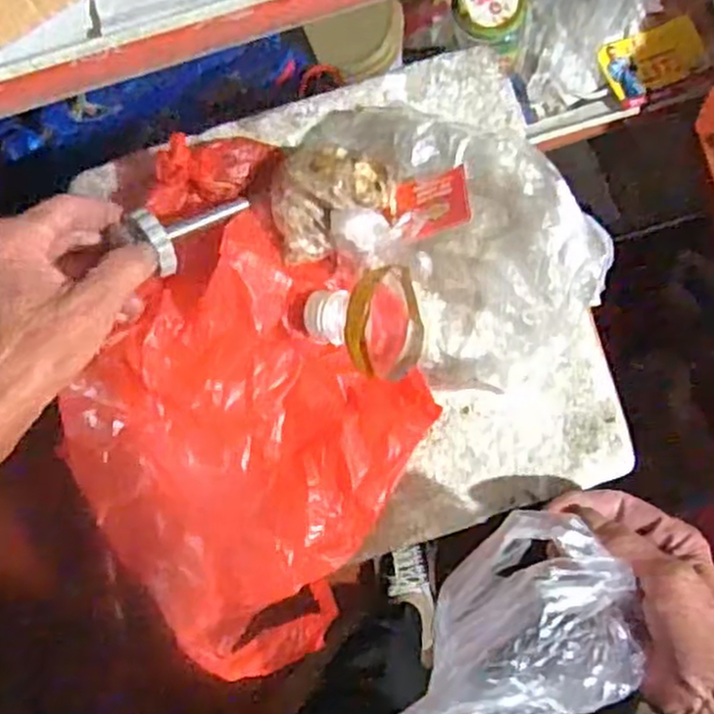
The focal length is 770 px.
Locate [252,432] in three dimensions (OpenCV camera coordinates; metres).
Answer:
(-0.061, 0.044, 0.458)

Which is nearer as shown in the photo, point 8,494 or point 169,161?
point 169,161

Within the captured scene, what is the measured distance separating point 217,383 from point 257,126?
163 millimetres

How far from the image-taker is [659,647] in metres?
0.37

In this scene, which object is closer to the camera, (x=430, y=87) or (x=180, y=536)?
(x=180, y=536)

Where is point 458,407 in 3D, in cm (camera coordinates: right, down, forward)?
(6.2, 3.1, 46.6)

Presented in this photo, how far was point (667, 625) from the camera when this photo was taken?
14.39 inches

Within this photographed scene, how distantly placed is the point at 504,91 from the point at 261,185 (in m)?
0.16

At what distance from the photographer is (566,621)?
1.165 feet

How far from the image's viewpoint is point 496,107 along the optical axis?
1.567ft

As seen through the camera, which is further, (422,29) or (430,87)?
(422,29)

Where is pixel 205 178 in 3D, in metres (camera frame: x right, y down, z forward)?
(-0.088, -0.103, 0.457)

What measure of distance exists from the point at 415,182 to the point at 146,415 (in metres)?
0.21

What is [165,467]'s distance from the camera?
17.82 inches

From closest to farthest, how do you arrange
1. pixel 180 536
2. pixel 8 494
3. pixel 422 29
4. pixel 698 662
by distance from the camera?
pixel 698 662 → pixel 180 536 → pixel 8 494 → pixel 422 29

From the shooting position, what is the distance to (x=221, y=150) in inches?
18.02

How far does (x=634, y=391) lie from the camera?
1.01 m

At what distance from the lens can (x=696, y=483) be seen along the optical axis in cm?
91.3

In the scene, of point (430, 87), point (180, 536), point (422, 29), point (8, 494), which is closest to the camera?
point (180, 536)

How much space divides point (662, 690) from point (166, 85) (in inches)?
23.23

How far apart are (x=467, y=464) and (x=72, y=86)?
12.48 inches

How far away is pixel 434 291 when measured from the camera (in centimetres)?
46.9

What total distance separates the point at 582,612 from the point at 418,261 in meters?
0.20
